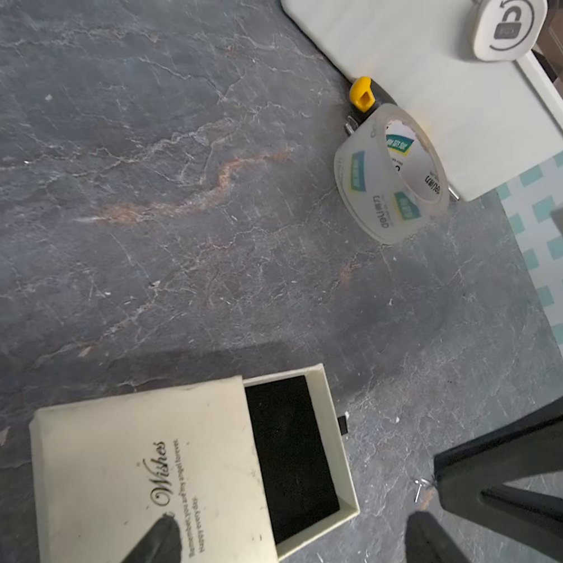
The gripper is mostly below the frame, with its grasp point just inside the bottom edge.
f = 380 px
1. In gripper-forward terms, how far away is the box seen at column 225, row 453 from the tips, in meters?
0.056 meters in the pointing direction.
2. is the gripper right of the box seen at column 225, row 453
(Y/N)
Y
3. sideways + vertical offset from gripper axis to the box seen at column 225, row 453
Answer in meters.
Shift 0.027 meters to the left and 0.028 meters down.
